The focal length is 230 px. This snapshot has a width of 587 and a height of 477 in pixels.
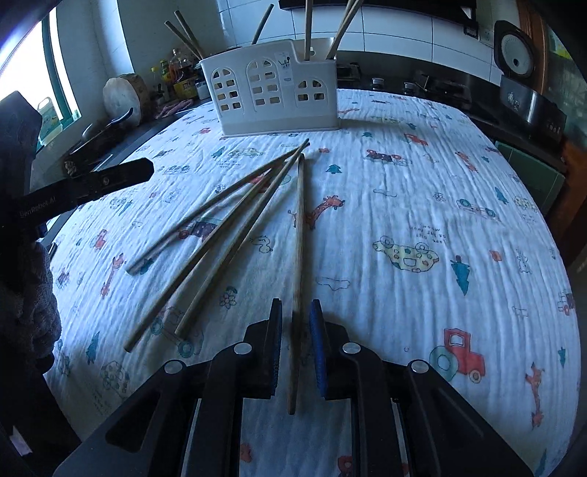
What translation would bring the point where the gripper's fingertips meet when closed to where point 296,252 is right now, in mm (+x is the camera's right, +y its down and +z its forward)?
(2, -34, 29)

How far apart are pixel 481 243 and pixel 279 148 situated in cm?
25.4

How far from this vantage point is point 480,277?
12.5cm

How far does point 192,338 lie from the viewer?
0.421 ft

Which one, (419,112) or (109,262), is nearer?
(109,262)

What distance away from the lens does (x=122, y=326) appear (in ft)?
0.451

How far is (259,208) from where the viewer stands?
0.192m

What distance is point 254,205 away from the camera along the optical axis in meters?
0.200

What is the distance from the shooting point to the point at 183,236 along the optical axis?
191mm

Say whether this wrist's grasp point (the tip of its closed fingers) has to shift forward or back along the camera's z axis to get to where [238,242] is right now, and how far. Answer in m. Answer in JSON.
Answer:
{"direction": "forward", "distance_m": 0.043}

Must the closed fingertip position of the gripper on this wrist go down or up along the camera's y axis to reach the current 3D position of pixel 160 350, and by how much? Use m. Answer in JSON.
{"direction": "down", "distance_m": 0.032}

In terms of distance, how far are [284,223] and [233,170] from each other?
0.390 ft

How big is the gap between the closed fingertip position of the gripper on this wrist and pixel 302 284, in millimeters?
21

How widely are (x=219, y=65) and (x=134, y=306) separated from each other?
0.320 metres

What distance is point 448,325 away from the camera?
0.111m

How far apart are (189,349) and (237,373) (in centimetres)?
7.8

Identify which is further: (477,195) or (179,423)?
(477,195)

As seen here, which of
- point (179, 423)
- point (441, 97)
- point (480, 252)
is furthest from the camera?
point (441, 97)

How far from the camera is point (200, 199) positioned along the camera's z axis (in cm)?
22.3

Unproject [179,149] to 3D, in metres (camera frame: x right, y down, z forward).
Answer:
(-0.206, -0.183, 0.346)

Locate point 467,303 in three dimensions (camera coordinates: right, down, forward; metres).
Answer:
(0.118, 0.037, 0.116)

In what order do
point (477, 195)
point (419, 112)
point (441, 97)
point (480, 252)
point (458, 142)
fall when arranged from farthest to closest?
point (441, 97) → point (419, 112) → point (458, 142) → point (477, 195) → point (480, 252)

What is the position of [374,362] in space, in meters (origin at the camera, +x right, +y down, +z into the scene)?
(0.029, 0.039, 0.069)

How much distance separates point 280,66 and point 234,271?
0.266 metres

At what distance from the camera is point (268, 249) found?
167 millimetres

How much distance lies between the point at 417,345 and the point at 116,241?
0.303m

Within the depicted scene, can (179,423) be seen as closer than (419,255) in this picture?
Yes
